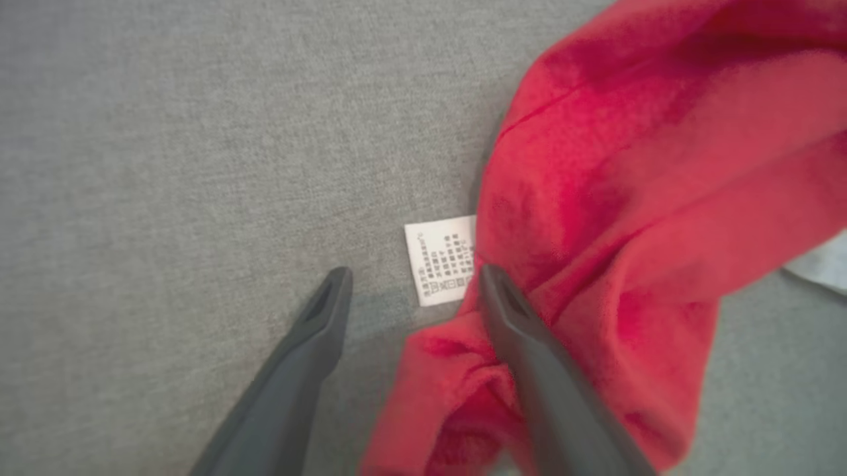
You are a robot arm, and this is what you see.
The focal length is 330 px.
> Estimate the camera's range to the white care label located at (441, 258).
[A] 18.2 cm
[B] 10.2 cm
B
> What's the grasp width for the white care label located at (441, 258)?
2.1 cm
